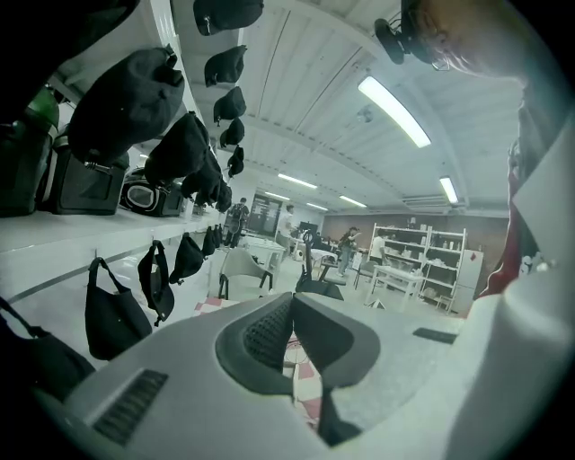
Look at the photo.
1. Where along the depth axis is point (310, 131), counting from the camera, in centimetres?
212.7 centimetres
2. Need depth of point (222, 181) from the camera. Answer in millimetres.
938 millimetres
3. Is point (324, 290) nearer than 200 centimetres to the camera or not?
yes
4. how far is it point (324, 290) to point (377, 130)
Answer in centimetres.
239.8 centimetres
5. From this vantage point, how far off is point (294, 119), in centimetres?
189.6 centimetres
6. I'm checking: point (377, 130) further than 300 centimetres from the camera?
no
